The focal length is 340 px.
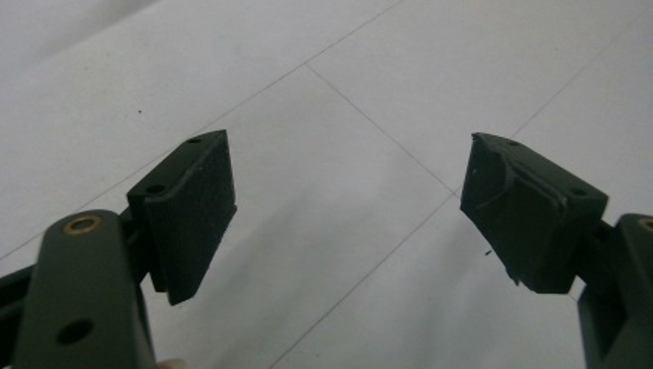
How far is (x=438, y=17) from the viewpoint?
178 mm

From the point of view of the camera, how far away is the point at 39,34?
17.2cm

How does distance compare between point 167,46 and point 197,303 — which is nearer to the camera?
point 197,303

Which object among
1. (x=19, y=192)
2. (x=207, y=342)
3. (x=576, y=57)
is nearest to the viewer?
(x=207, y=342)

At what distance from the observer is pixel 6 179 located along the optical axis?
0.14 meters

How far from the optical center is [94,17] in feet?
0.58

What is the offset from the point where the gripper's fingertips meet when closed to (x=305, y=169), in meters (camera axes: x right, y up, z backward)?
(-0.013, 0.002, -0.031)

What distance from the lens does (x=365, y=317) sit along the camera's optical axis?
0.12 m

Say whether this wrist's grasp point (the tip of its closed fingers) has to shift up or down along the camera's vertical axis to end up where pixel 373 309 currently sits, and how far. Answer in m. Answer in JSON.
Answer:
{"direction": "down", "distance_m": 0.048}

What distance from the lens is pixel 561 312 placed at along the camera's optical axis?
0.12m

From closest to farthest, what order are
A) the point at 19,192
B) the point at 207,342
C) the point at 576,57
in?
the point at 207,342
the point at 19,192
the point at 576,57

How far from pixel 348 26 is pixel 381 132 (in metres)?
0.07

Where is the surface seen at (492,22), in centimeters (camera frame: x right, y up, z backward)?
(8.7, 8.6, -17.5)

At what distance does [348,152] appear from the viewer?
0.469 ft

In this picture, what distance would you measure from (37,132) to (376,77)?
15.4 cm

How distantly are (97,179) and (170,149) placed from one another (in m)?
0.03

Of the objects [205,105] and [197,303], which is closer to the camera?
[197,303]

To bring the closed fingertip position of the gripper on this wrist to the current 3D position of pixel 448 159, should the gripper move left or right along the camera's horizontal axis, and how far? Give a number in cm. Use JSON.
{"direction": "right", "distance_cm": 4.7}

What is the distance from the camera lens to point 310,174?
0.453ft

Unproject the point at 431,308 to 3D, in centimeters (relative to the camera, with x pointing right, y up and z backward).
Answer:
(3.7, -4.3, -11.6)

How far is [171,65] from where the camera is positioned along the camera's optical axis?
0.537 ft

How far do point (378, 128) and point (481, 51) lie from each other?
0.234 ft

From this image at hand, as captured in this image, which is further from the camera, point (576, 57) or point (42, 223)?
point (576, 57)

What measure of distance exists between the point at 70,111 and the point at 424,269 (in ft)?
0.55

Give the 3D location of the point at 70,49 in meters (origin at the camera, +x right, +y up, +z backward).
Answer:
(-0.130, 0.068, -0.168)

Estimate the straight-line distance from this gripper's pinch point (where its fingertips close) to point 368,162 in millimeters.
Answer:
36
